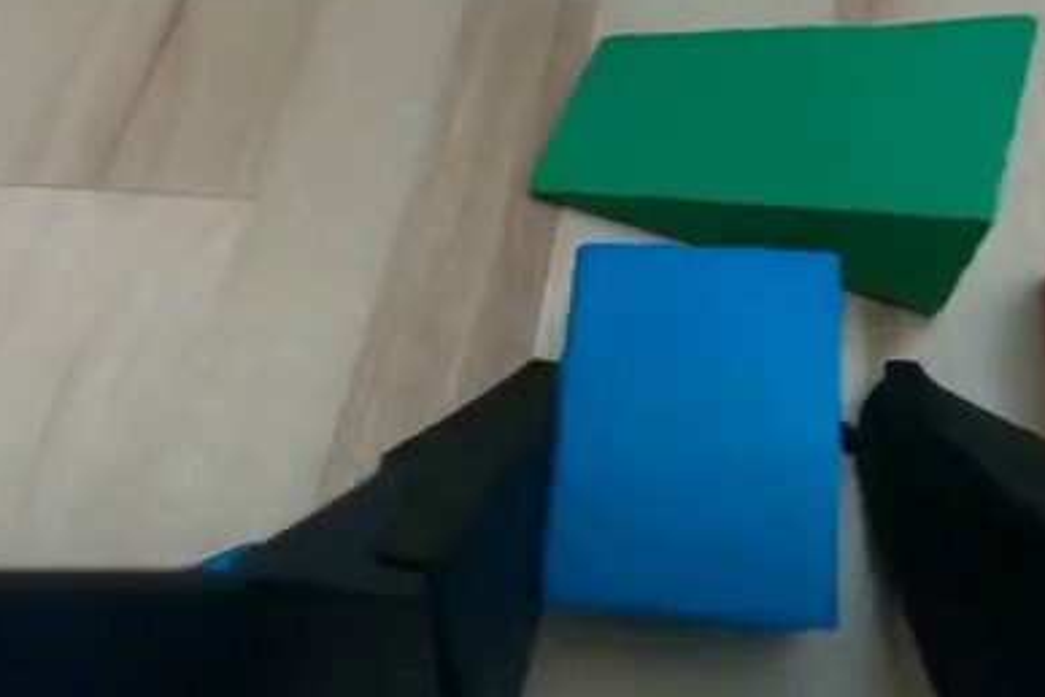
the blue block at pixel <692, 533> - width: 2.7 cm
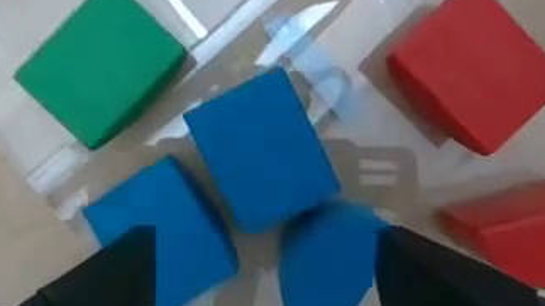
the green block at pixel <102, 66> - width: 4.0 cm
